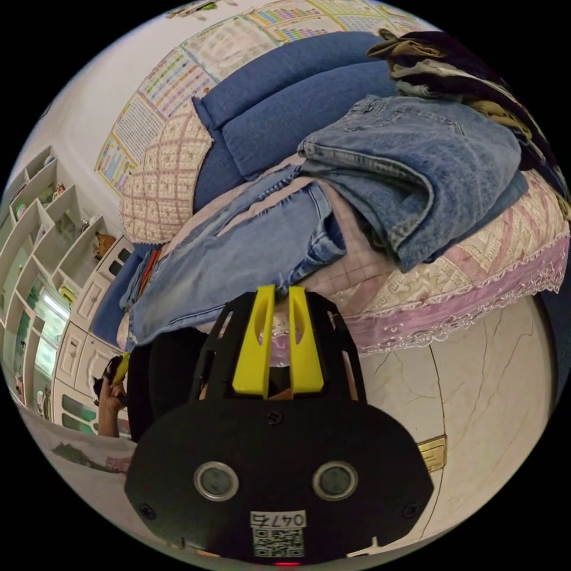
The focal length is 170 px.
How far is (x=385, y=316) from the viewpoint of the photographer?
0.216 m

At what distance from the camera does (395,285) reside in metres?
0.191

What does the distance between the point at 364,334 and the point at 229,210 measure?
0.639 m

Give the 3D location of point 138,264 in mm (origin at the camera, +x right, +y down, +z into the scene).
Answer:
(-1343, -239, 1134)

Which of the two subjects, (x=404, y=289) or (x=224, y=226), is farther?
(x=224, y=226)

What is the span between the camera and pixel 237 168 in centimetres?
73.5

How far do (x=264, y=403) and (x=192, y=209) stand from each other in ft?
3.691

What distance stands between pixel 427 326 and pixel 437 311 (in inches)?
2.05

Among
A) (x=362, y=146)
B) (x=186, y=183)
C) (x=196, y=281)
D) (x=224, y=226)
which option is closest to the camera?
(x=362, y=146)

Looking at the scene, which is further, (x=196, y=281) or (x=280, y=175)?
(x=280, y=175)

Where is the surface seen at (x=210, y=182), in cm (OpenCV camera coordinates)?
(-43.2, -59.6, 75.8)

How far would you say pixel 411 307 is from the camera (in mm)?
198

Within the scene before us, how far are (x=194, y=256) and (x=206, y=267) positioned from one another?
0.123 meters

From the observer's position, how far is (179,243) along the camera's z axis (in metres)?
0.797

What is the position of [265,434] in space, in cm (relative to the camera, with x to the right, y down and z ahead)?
(-0.7, 4.4, 4.0)

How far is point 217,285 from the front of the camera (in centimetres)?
31.6

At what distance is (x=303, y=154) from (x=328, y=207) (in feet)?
0.750

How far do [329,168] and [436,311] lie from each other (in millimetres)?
313

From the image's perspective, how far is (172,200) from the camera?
2.627 ft

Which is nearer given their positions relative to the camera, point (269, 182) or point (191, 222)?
point (269, 182)

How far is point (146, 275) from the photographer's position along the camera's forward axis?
0.925 meters

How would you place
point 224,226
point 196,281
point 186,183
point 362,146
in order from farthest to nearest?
point 186,183
point 224,226
point 196,281
point 362,146

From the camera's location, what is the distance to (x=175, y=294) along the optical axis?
42.0cm
